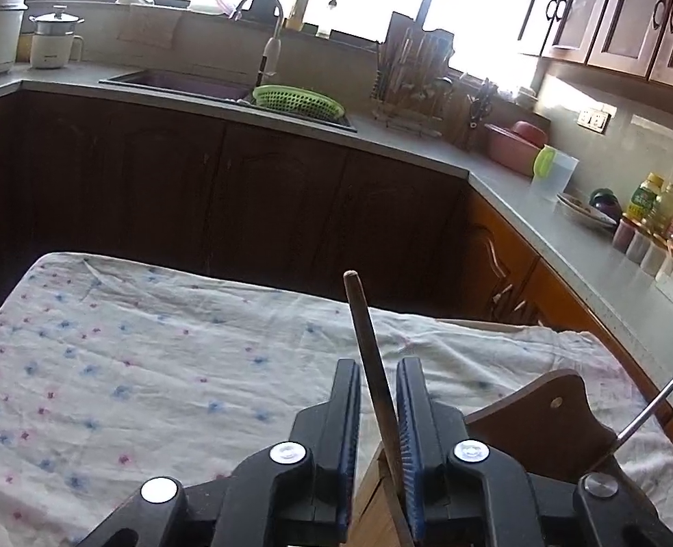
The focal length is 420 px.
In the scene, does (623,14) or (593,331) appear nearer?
(593,331)

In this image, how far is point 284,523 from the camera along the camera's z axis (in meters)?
0.065

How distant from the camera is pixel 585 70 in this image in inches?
52.28

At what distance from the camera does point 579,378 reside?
0.521 ft

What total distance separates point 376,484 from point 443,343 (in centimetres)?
31.8

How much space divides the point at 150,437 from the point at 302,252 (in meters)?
1.016

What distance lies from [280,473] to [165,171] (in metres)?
1.185

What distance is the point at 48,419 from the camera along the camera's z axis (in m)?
0.249

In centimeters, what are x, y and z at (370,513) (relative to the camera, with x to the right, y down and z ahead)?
(1.2, 10.2, 15.8)

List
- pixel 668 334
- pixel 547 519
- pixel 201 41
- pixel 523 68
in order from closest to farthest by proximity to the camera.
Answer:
pixel 547 519, pixel 668 334, pixel 201 41, pixel 523 68

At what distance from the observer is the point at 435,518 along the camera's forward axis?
6.3cm

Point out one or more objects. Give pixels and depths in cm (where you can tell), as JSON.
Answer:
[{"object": "brown wooden utensil handle", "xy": [367, 337]}, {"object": "flowered tablecloth", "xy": [131, 378], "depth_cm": 31.3}, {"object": "green basket", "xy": [295, 100], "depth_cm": 114.9}, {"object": "dish rack", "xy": [415, 77], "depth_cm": 134.5}]

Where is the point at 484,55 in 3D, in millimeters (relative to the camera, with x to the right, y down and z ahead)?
(651, -991, 1637)

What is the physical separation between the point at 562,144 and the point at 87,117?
5.739ft

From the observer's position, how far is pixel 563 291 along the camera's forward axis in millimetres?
709

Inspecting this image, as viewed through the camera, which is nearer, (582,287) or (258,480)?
(258,480)

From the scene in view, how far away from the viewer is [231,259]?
1.264m

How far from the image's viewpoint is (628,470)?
33.3 centimetres
